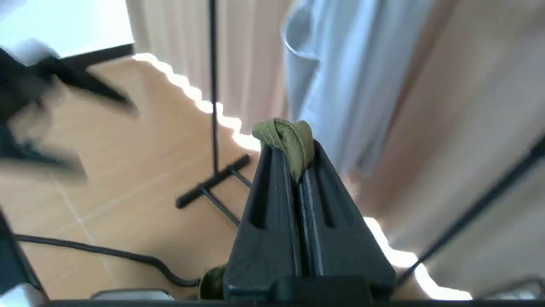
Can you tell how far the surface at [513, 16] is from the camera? 51.2 centimetres
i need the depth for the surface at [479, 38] 56.3 centimetres
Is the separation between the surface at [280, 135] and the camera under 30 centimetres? yep
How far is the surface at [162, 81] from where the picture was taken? 155.5 centimetres
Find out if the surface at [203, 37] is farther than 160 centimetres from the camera nope
